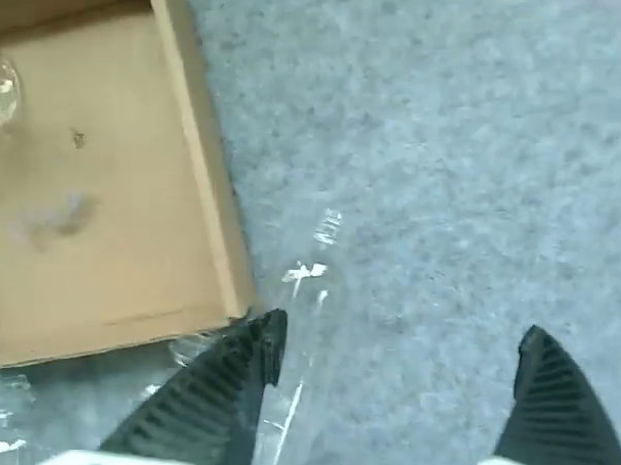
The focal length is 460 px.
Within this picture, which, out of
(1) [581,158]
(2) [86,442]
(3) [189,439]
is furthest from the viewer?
(2) [86,442]

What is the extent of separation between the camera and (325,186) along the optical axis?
0.214 meters

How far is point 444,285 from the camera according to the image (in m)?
0.210

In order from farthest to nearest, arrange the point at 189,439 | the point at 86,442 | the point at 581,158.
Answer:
the point at 86,442
the point at 581,158
the point at 189,439

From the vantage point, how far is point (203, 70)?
0.214m

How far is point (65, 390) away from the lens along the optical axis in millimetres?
234

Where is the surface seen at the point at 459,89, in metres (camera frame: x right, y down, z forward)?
(0.067, -0.064, 0.206)

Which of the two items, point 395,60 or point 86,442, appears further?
point 86,442

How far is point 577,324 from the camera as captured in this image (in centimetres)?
20.5

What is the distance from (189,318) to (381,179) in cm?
10.6

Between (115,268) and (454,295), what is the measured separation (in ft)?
0.531

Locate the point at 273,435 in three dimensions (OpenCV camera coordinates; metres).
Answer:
(-0.018, 0.098, 0.223)

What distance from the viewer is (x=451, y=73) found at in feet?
0.676

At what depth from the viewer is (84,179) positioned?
0.742 feet

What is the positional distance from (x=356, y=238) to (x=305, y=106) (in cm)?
6.5

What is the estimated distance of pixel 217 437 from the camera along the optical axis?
84mm

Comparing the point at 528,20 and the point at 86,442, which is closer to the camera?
the point at 528,20

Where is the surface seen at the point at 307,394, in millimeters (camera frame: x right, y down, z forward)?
(-1, 78, 220)

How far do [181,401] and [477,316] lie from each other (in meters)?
0.156

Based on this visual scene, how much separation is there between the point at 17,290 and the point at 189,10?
15.9 cm

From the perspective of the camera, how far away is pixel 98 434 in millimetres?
233

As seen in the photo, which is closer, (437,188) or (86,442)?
(437,188)

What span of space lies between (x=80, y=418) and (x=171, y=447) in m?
0.187
